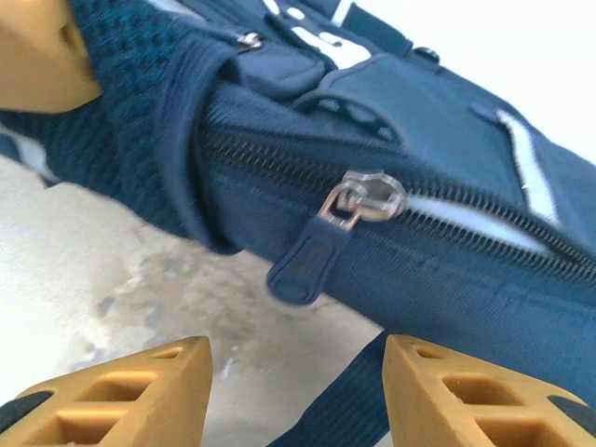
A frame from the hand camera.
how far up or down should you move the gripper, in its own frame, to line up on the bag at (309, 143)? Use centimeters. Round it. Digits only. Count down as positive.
-5
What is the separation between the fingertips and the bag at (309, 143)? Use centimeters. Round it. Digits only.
5
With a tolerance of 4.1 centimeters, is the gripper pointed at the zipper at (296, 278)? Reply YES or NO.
YES
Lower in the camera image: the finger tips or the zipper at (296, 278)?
the finger tips
